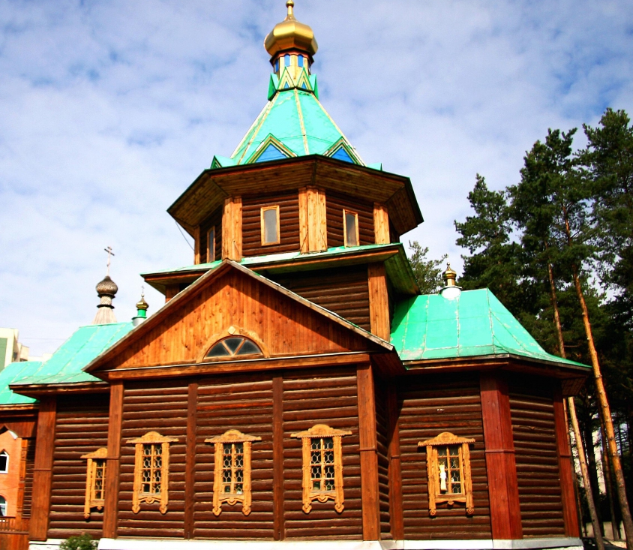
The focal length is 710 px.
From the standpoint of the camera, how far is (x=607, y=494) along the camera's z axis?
148 ft

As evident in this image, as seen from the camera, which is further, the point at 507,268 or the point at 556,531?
the point at 507,268

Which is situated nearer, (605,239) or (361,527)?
(361,527)

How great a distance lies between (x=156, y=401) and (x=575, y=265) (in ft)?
52.8

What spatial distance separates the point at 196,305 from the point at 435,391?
5.42 metres

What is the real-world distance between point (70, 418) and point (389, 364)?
8141 mm

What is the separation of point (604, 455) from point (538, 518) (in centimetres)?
2747

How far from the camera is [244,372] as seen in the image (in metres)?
14.4

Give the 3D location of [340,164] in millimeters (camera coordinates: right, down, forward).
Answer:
(574, -2678, 17262)

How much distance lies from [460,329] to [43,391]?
33.0 feet

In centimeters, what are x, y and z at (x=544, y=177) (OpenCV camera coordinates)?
(801, -342, 2487)

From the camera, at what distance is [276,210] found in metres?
17.6

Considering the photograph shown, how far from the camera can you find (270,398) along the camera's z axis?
46.4ft

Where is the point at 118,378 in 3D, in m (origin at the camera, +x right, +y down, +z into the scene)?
(-4.12, 2.16, 15.00)

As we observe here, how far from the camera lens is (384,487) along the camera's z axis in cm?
1443

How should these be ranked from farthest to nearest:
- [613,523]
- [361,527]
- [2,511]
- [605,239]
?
[613,523], [2,511], [605,239], [361,527]

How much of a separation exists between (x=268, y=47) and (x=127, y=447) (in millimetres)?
13605

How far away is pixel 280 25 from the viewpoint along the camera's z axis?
73.7ft

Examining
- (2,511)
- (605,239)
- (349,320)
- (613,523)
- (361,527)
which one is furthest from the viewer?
(613,523)

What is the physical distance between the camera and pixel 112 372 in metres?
15.0

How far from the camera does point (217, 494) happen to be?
13874mm

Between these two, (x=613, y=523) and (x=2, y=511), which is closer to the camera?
(x=2, y=511)

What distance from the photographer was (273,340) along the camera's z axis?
14.3 m
